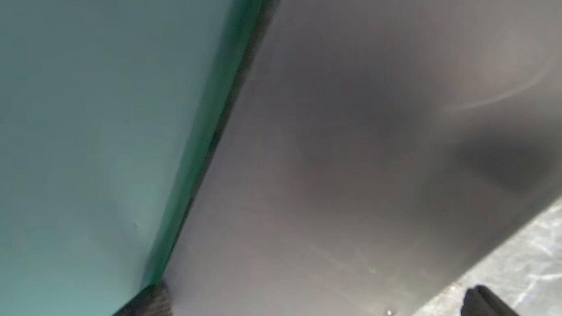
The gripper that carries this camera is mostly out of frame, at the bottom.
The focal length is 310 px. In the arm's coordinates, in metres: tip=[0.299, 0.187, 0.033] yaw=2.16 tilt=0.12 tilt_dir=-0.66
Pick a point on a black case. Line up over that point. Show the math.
Black case: pixel (395, 99)
Where the gripper would land: (312, 308)
Error right in the picture ≈ 0.016 m
Error up in the picture ≈ 0.067 m
Picture right, in the arm's axes = (cos(yaw), sin(yaw)) = (cos(2.16), sin(2.16)) = (-0.556, 0.831)
Picture up, in the arm's axes = (-sin(yaw), cos(yaw)) = (-0.831, -0.556)
Move = error right × picture right + error up × picture up = 0.016 × (-0.556, 0.831) + 0.067 × (-0.831, -0.556) = (-0.065, -0.024) m
Target = tip + move = (0.299, 0.187) + (-0.065, -0.024) = (0.234, 0.163) m
Length of the move = √((-0.065)² + (-0.024)²) = 0.069 m
Lined up to begin with (within 0.02 m)? 0.069 ≥ 0.02, so no
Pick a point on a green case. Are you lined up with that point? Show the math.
Green case: pixel (32, 74)
Where the gripper would land: (312, 308)
Error right in the picture ≈ -0.056 m
Error up in the picture ≈ 0.070 m
Picture right, in the arm's axes = (cos(yaw), sin(yaw)) = (cos(2.16), sin(2.16)) = (-0.556, 0.831)
Picture up, in the arm's axes = (-sin(yaw), cos(yaw)) = (-0.831, -0.556)
Move = error right × picture right + error up × picture up = -0.056 × (-0.556, 0.831) + 0.070 × (-0.831, -0.556) = (-0.027, -0.085) m
Target = tip + move = (0.299, 0.187) + (-0.027, -0.085) = (0.272, 0.102) m
Length of the move = √((-0.027)² + (-0.085)²) = 0.089 m
Lined up (within 0.02 m)? 0.089 ≥ 0.02, so no
